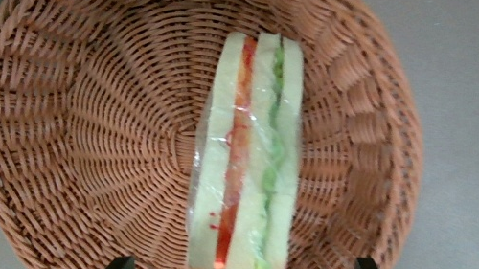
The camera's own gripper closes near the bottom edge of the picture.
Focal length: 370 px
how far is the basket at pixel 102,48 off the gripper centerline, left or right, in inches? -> 4.4 inches left
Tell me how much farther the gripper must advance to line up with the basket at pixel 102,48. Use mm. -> Approximately 121 millimeters
